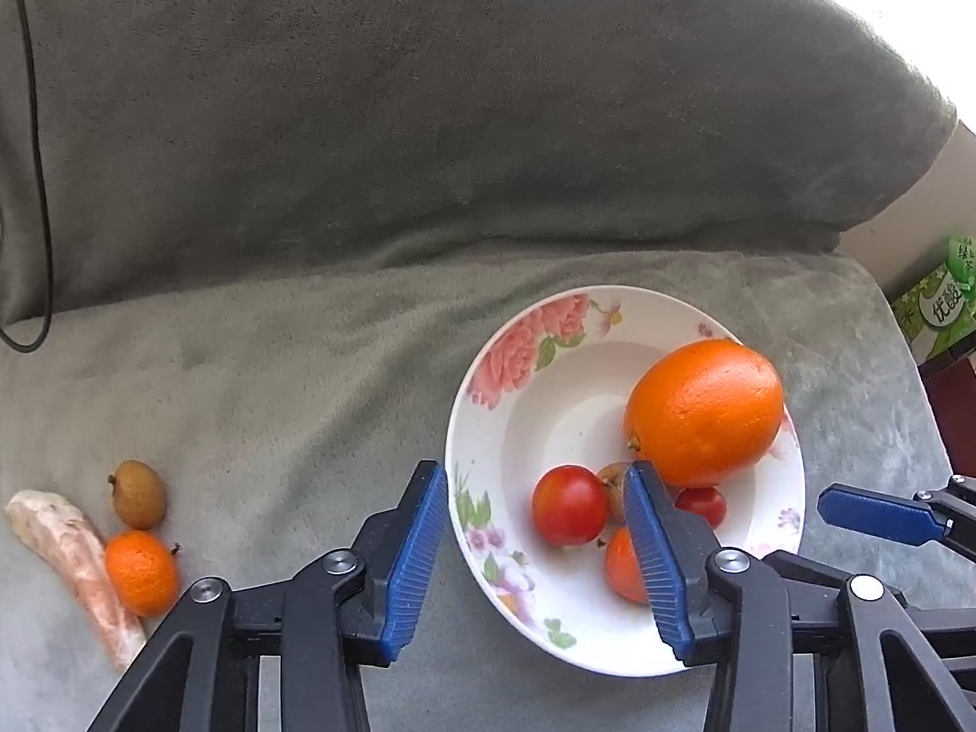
Does the tomato at column 568, row 496 have a width larger than 0.02 m?
Yep
the plate vs the tomato at column 568, row 496, which is further away
The plate
